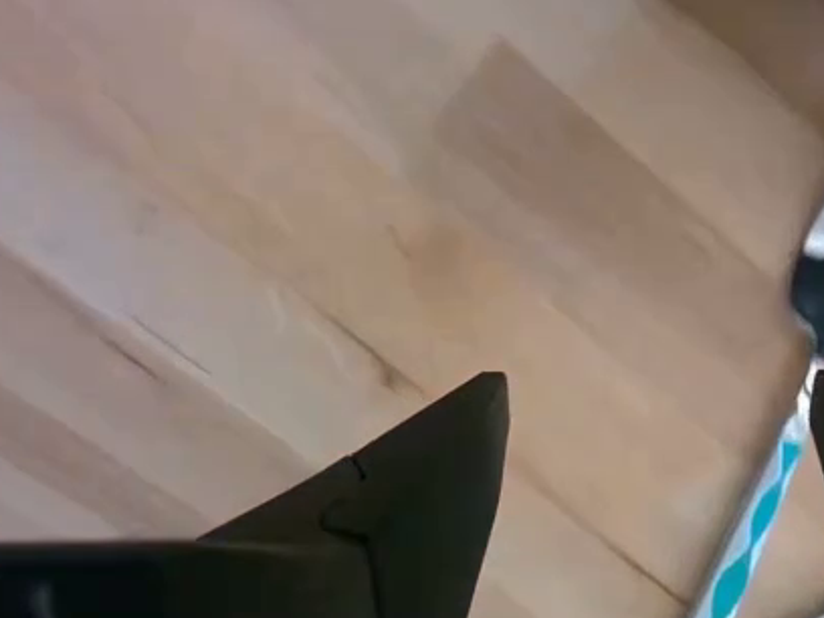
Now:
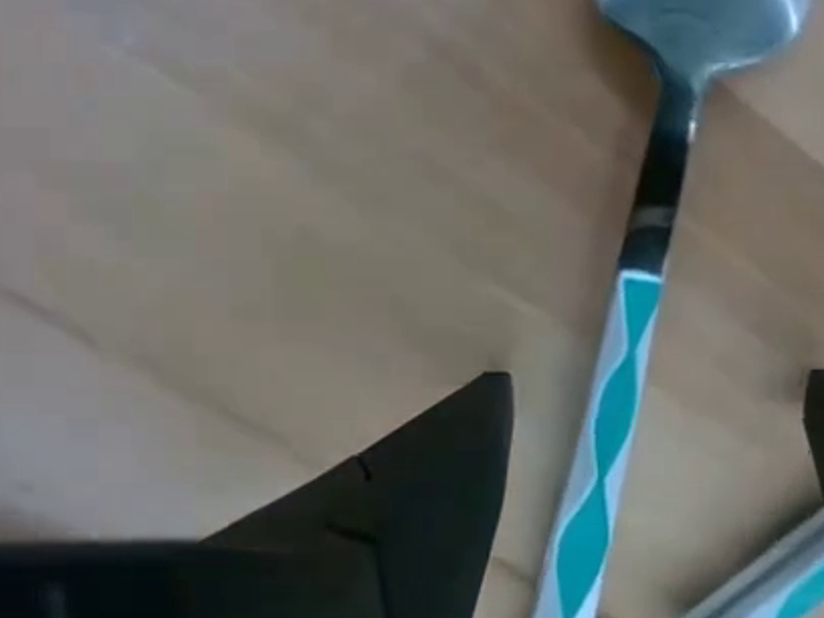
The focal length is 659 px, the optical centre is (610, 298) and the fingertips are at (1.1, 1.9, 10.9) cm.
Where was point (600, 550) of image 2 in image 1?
[738, 594]
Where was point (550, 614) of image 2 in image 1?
out of view
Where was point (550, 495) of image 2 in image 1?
[712, 554]
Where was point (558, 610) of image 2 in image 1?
out of view
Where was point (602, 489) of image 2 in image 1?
[749, 554]
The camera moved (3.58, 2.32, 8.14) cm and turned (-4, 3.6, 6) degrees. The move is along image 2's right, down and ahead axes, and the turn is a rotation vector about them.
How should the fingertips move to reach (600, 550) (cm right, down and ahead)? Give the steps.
Same point in image 1: (738, 594)
Lens distortion: small
Corrected for the turn = (738, 594) rotated by (4, -3.6, -6) degrees = (719, 525)
Shift in x = 719 - 600 = 119 px
Pixels from centre = 719 - 610 = 109 px
Depth = (focal length × move right - pixels from centre × move ahead) / shift = (659 × 3.58 - 109 × 8.14) / 119 = (2359.22 - 887.26) / 119 = 1471.96 / 119 = 12.4 cm
Right of the camera = (x - centre x) × depth / focal length = (600 - 610) × 12.4 / 659 = -0.2 cm
Down from the camera = (y - centre y) × depth / focal length = (550 - 298) × 12.4 / 659 = 4.7 cm
From the fingertips = (right, down, depth) - fingertips = (-0.2, 4.7, 12.4) - (1.1, 1.9, 10.9) = (-1.3, 2.8, 1.5) cm
Between the fingers? no
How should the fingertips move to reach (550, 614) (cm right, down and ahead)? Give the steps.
Same point in image 1: out of view, so can't triangulate
Depth by eye ≈ 12.3 cm
Right of the camera = (x - centre x) × depth / focal length = (550 - 610) × 12.3 / 659 = -1.1 cm
Down from the camera = (y - centre y) × depth / focal length = (614 - 298) × 12.3 / 659 = 5.9 cm
From the fingertips = (right, down, depth) - fingertips = (-1.1, 5.9, 12.3) - (1.1, 1.9, 10.9) = (-2.2, 4.0, 1.4) cm
Between the fingers? no
